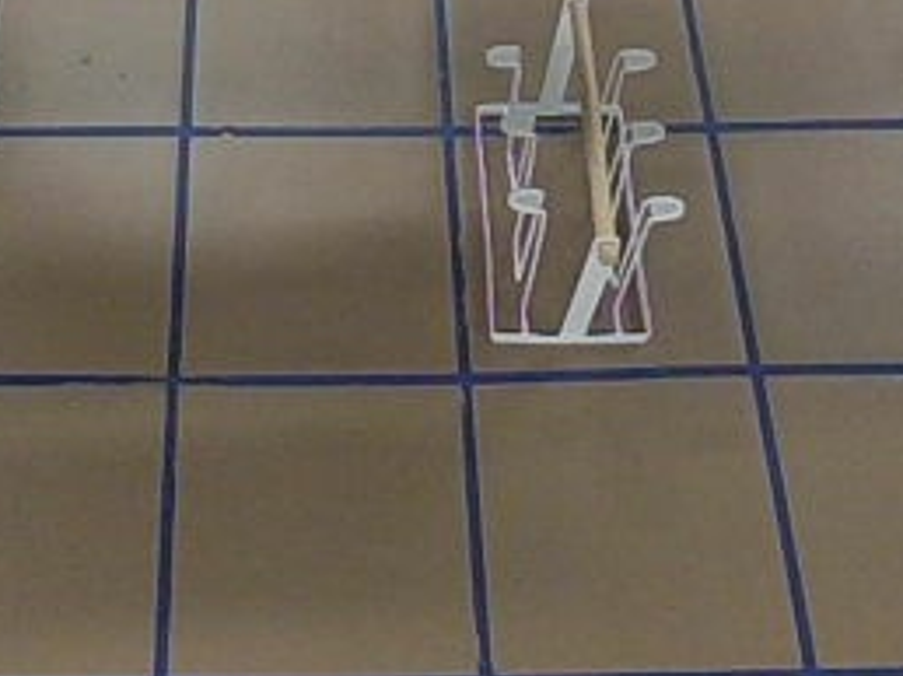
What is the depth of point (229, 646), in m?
0.959
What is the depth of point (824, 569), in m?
0.981
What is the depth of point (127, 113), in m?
1.192
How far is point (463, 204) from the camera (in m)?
1.146
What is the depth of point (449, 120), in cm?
118.8
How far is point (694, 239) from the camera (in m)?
1.125
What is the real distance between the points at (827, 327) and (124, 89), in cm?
65.6
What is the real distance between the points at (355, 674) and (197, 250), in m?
0.373
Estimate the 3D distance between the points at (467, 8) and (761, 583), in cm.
58.0
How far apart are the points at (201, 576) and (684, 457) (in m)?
0.393
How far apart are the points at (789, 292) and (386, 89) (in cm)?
39.7
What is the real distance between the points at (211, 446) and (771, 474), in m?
0.445
